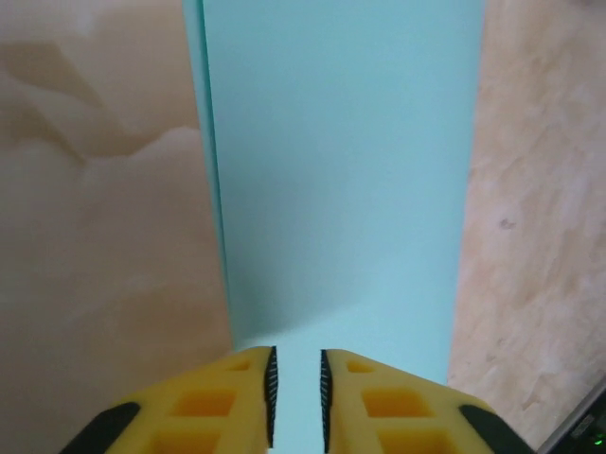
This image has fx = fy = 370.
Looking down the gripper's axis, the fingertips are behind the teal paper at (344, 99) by four centimetres.
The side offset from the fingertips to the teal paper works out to one centimetre to the right.
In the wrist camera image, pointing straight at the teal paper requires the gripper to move up.
